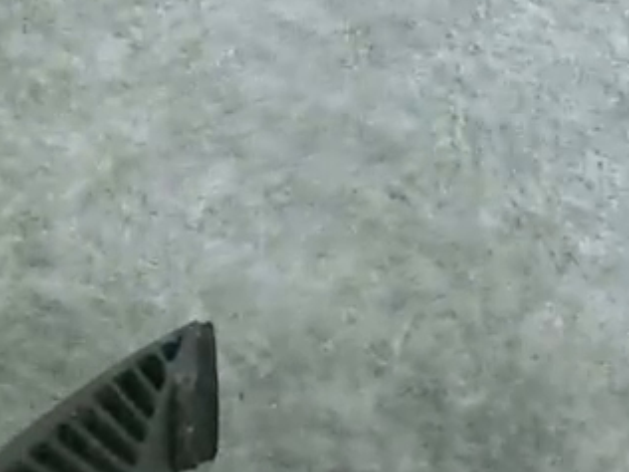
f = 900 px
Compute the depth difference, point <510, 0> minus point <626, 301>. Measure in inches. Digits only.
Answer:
1.7
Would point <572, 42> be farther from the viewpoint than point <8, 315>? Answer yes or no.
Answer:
Yes
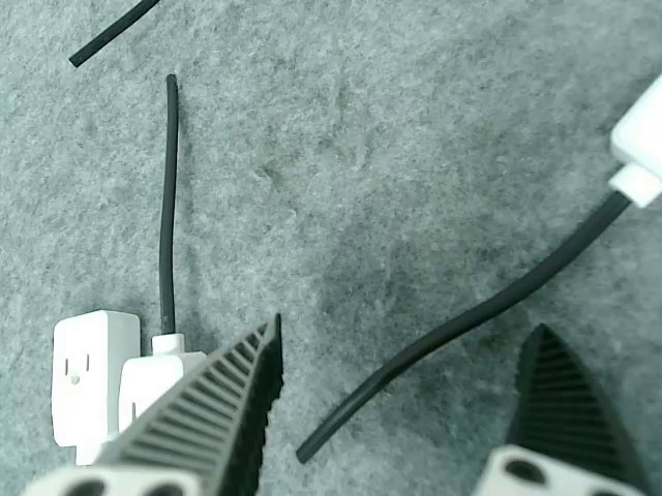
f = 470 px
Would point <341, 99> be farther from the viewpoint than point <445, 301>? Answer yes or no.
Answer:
Yes
